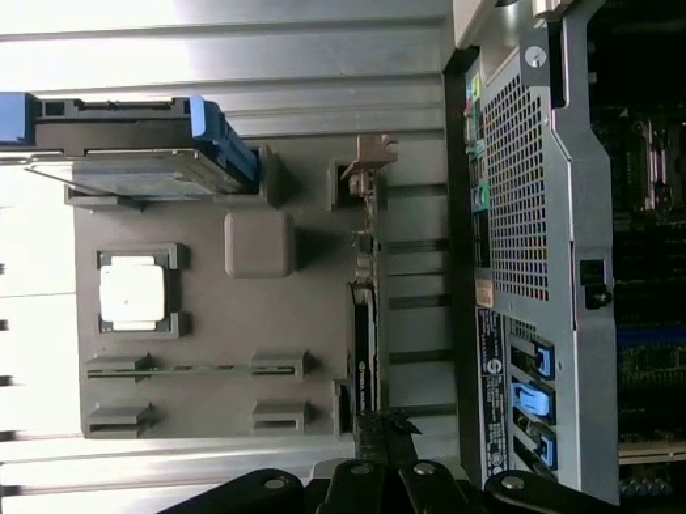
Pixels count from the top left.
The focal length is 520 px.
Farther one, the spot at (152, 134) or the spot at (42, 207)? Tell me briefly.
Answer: The spot at (42, 207) is the farther one.
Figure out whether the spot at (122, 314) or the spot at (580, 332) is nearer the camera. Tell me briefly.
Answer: The spot at (580, 332), I think.
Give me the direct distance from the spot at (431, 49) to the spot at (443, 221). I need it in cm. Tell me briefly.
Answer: About 12.4 centimeters, straight-line.
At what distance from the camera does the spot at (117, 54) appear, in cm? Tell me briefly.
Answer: Its depth is about 37.2 centimeters.
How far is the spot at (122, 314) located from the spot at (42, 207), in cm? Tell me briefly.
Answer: It's about 10.2 centimeters.
